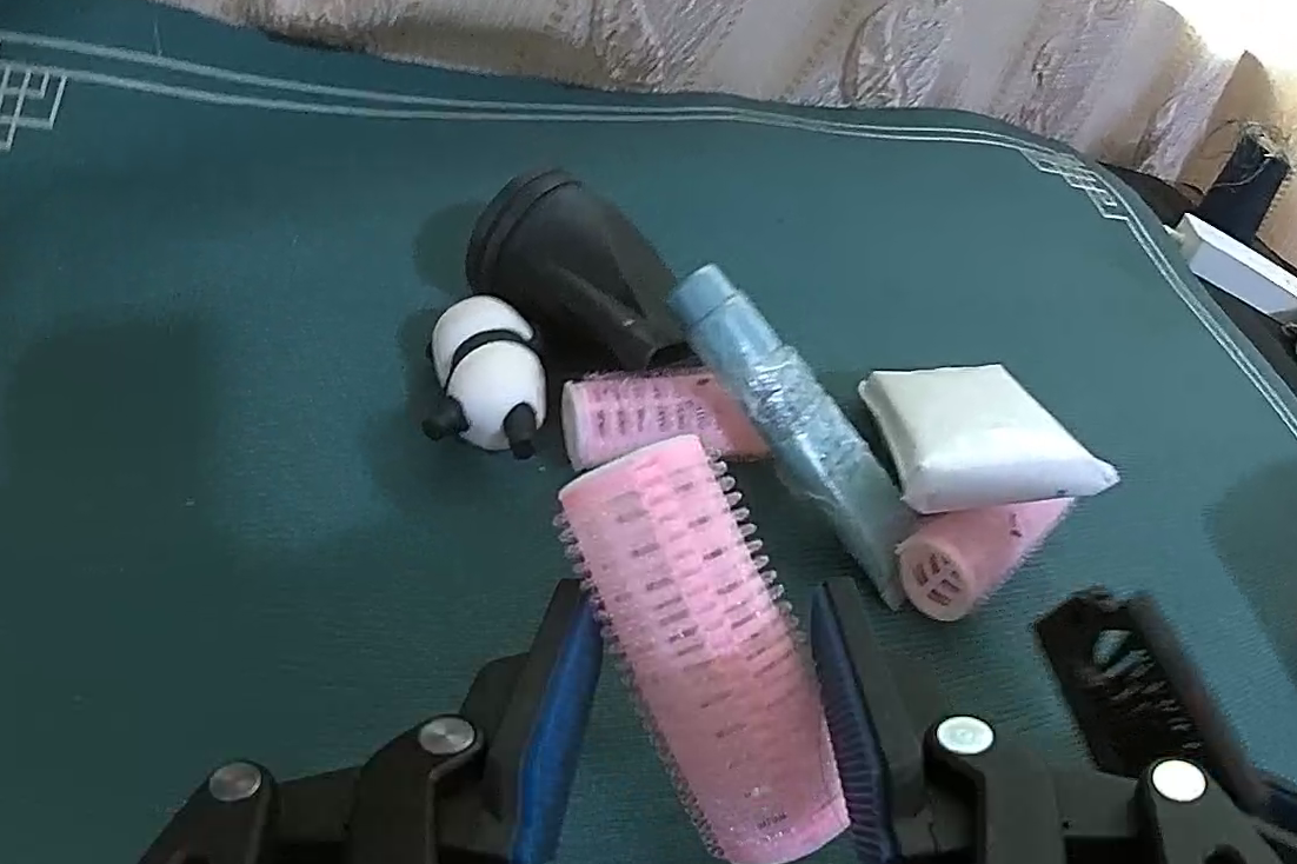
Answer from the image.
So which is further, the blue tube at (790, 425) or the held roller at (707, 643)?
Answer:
The blue tube is further.
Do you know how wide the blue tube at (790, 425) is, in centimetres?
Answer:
That'd be about 2.3 centimetres.
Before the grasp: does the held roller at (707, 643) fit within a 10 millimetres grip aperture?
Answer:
No.
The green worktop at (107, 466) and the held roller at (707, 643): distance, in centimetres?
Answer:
Around 18.6 centimetres, point to point.
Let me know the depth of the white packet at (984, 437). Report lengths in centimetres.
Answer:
I'd estimate 18.9 centimetres.
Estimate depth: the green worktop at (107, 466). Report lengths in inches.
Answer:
Approximately 6.3 inches.
